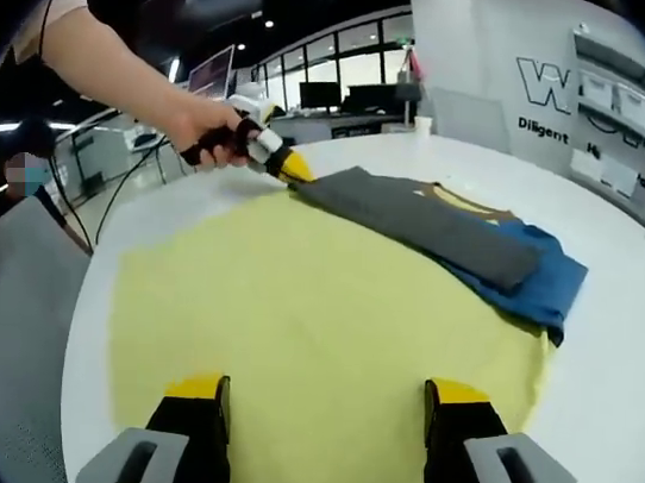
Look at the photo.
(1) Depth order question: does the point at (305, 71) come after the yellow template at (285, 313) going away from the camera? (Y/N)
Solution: Y
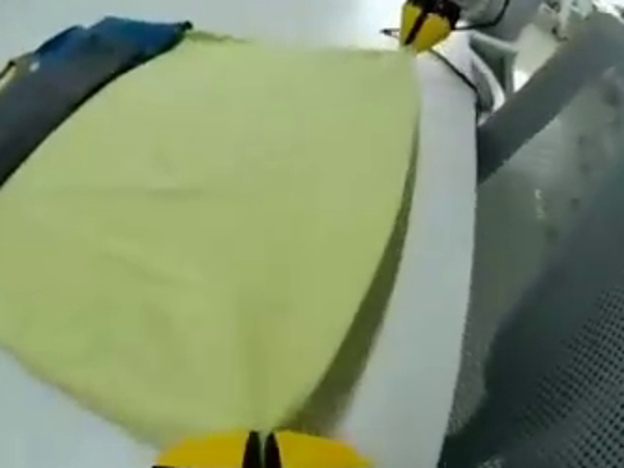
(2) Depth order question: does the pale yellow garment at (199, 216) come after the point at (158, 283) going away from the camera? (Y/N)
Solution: Y
